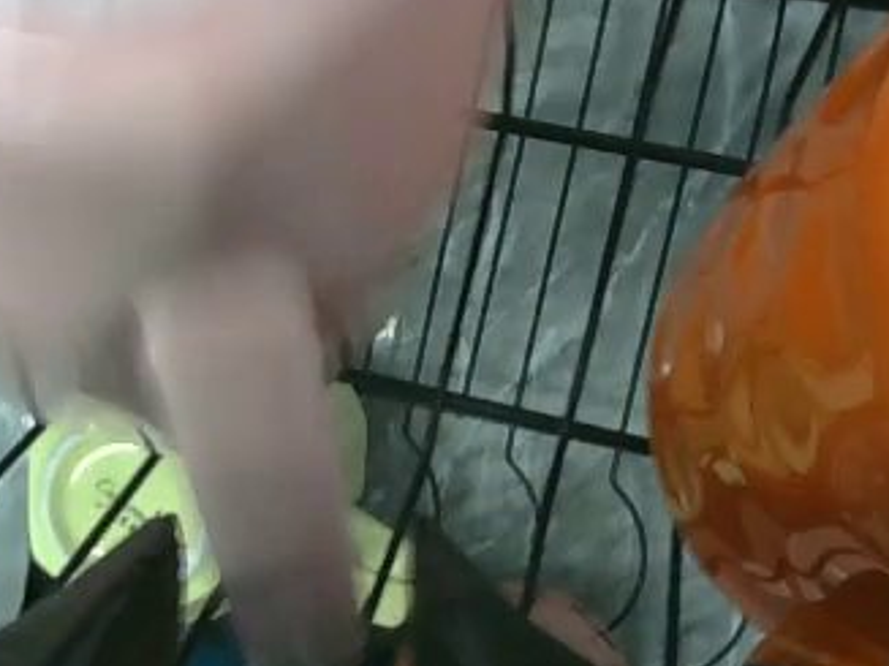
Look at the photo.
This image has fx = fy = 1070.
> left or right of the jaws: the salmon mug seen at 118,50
Left!
